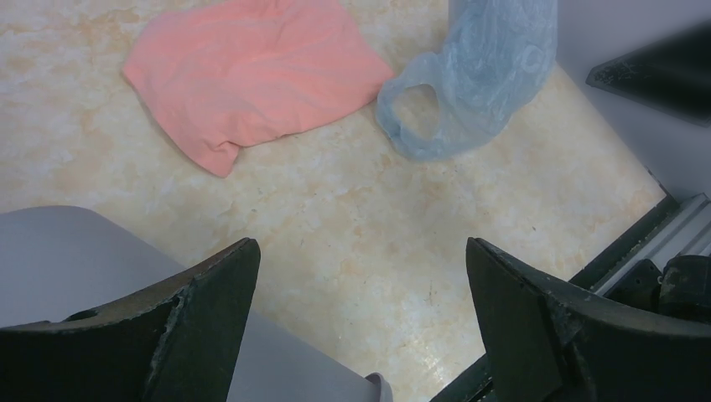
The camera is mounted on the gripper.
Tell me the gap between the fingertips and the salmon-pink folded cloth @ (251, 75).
approx. 0.412 meters
